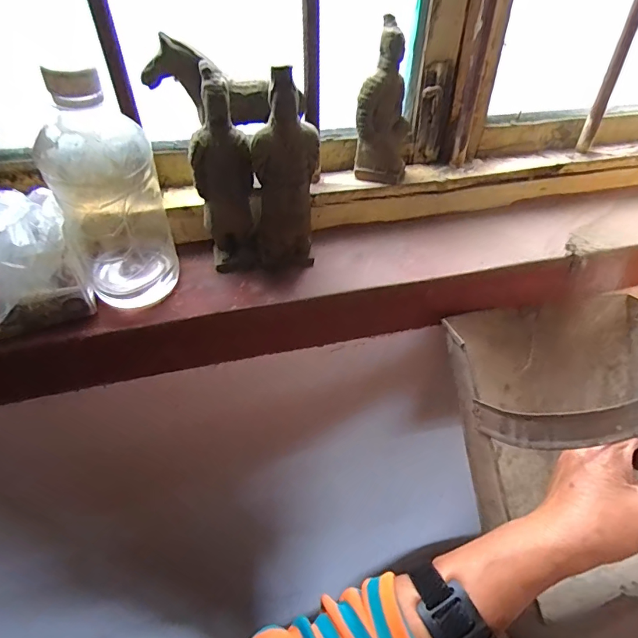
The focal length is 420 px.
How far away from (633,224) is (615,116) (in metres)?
0.124

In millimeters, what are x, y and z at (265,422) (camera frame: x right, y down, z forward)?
(-64, 125, 509)

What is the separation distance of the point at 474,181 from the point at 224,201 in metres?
0.255

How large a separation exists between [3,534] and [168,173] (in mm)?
469

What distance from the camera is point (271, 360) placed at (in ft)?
1.325

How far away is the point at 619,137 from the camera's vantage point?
1.605 ft

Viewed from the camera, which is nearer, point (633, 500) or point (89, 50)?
point (633, 500)

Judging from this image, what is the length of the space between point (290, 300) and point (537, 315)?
0.263 meters

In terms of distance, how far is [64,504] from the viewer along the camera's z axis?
50.1 cm

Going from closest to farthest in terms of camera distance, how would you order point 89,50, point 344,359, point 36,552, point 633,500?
1. point 633,500
2. point 89,50
3. point 344,359
4. point 36,552

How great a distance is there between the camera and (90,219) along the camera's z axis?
0.306 meters

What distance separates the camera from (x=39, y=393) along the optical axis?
353 mm

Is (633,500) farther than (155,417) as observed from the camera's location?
No

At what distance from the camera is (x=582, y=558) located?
28.6 centimetres

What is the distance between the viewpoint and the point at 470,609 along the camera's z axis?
11.18 inches

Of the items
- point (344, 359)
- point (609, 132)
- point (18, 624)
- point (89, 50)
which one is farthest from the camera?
point (18, 624)

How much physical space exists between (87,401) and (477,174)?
43.5 cm

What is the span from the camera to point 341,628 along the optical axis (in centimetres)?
29.7

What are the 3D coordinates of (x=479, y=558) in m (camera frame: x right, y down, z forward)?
(0.116, 0.172, 0.304)

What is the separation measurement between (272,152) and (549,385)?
0.358 m

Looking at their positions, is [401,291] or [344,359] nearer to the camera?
[401,291]

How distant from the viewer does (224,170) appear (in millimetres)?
331

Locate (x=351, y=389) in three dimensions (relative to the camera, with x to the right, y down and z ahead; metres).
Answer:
(0.037, 0.079, 0.471)
